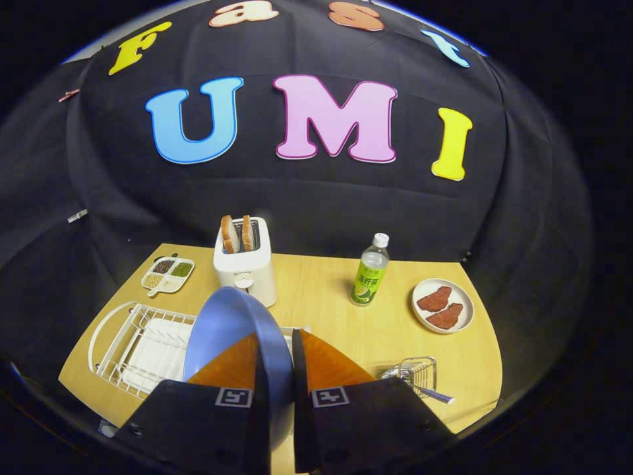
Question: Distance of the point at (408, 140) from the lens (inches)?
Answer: Its depth is about 22.5 inches.

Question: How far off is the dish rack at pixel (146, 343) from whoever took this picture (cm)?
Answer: It's roughly 31.3 centimetres from the lens.

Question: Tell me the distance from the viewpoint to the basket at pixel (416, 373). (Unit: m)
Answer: I'd estimate 0.339 metres.

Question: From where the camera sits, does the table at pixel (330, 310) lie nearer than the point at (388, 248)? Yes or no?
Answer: yes

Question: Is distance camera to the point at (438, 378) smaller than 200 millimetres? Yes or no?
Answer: no

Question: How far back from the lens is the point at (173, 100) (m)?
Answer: I'd say 0.411 metres.

